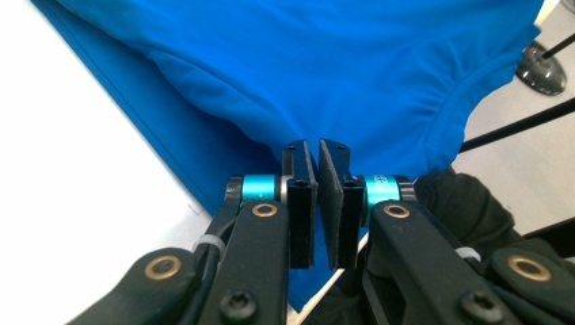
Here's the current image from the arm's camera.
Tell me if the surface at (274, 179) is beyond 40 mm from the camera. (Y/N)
Y
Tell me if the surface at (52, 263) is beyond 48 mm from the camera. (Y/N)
Y
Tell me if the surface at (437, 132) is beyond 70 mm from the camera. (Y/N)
Y
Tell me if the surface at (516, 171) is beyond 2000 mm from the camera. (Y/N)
N
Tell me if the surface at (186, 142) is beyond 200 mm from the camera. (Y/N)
N
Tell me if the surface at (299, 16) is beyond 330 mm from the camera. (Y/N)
N
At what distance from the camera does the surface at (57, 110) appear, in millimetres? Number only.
133
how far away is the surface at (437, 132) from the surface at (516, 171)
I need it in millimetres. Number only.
1228
